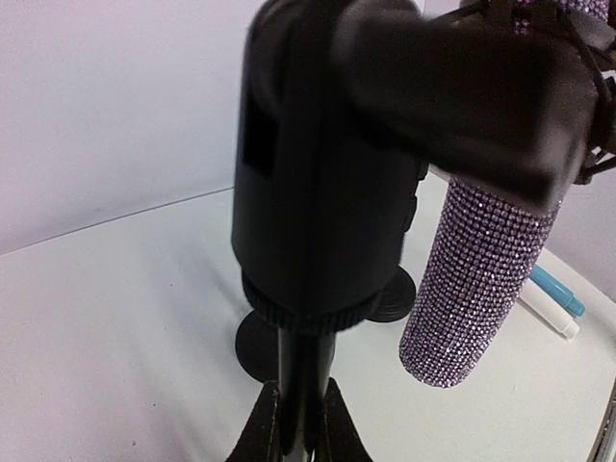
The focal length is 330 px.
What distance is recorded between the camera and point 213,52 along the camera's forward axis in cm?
47.7

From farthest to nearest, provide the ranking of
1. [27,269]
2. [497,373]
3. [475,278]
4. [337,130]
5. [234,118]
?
[234,118] > [27,269] > [497,373] > [475,278] > [337,130]

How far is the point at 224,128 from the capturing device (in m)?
0.571

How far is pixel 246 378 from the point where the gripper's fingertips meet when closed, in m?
0.248

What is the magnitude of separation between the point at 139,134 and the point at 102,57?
144 millimetres

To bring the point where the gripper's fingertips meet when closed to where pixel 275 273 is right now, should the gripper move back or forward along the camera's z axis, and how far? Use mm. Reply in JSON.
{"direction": "back", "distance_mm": 43}

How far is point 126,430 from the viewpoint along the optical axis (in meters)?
0.241

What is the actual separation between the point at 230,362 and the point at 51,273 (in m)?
0.303

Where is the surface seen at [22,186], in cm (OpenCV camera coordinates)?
(-44.0, -6.3, 39.1)

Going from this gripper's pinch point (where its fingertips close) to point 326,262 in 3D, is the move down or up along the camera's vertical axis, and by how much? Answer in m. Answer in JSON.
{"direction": "up", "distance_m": 0.047}

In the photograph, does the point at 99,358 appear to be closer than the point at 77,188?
Yes

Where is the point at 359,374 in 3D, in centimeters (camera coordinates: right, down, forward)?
(6.6, 16.1, 32.6)

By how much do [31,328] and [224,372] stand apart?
262 millimetres

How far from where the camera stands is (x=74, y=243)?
1.445ft

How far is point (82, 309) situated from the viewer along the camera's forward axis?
0.346 m

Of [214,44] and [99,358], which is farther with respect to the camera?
[214,44]

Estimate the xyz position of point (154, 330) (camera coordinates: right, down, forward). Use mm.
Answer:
(-167, 122, 343)

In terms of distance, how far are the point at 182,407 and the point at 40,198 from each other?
0.409 metres

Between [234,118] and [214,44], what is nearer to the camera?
[214,44]

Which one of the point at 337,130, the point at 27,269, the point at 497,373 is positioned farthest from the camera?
the point at 27,269

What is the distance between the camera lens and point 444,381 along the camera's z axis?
0.112 meters

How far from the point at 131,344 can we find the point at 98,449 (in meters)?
0.130

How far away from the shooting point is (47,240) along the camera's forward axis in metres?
0.434

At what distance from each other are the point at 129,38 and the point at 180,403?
484mm

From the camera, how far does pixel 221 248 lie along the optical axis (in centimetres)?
47.3

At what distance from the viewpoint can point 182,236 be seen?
0.484 metres

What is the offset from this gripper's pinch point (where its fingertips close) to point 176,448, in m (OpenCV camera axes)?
(-0.112, 0.151, 0.146)
